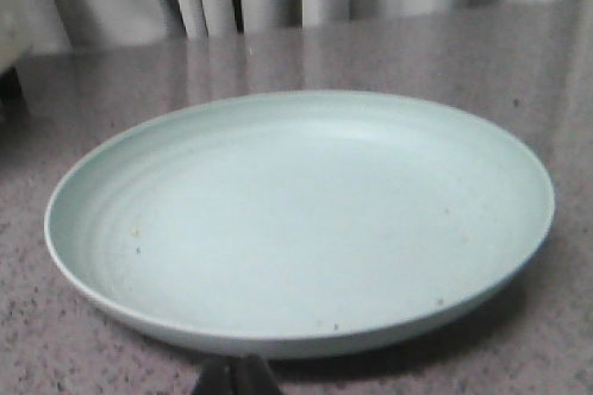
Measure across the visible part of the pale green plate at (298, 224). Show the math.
Physical span ≈ 18.2 cm
Edges: (48, 242), (553, 206)
Apparent span = √((553 − 48)² + (242 − 206)²) = 506 px
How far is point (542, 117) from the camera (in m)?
0.34
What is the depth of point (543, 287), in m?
0.22
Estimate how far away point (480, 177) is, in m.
0.26
